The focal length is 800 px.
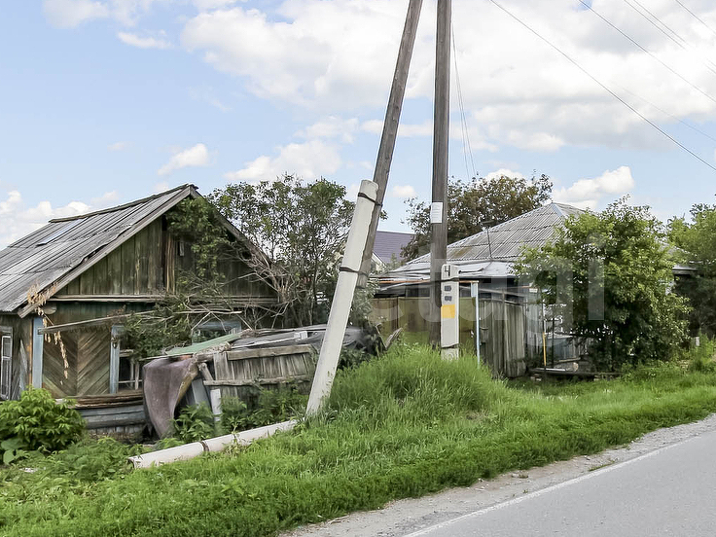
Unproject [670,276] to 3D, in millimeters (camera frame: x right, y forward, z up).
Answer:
(6590, 16012, -177)

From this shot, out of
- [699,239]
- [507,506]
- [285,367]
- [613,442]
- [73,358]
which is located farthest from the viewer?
[699,239]

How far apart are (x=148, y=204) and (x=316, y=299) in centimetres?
402

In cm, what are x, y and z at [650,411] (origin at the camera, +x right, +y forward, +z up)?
(427, 1113, -210)

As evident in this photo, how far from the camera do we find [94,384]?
50.4 ft

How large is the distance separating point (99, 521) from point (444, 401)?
509 cm

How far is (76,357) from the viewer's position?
49.9 feet

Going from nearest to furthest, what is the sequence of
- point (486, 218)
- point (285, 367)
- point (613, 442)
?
point (613, 442) → point (285, 367) → point (486, 218)

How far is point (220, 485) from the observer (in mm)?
7244

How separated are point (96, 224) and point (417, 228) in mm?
22315

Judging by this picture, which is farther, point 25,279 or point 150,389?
point 25,279

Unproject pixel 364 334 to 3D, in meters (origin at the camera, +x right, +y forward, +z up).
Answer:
(0.15, 13.19, -1.08)

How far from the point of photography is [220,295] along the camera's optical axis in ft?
53.3

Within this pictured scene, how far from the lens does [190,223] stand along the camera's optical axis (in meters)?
16.3

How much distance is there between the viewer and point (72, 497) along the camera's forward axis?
23.9 ft

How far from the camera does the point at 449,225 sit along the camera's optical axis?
129 ft

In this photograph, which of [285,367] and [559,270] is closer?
[285,367]

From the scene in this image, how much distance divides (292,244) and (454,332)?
422cm

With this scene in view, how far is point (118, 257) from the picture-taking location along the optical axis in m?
15.9

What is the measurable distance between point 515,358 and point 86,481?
1012cm

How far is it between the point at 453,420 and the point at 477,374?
1306 mm

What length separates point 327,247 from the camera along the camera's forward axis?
1572cm

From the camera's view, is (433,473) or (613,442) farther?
(613,442)
